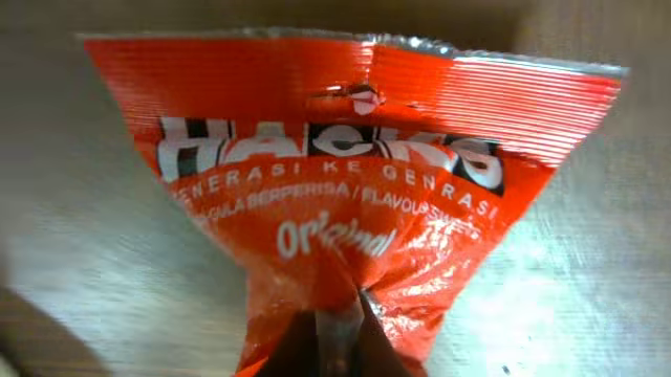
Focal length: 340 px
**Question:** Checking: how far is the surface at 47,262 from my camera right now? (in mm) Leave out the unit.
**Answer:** 139

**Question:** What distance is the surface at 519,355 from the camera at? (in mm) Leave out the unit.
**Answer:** 135

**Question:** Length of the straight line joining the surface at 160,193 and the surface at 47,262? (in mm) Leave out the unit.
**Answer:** 65

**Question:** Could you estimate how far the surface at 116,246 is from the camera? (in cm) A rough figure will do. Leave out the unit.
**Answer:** 13

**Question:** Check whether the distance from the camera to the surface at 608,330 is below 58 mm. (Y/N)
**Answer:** N

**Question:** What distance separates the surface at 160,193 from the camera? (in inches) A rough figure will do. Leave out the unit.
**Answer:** 5

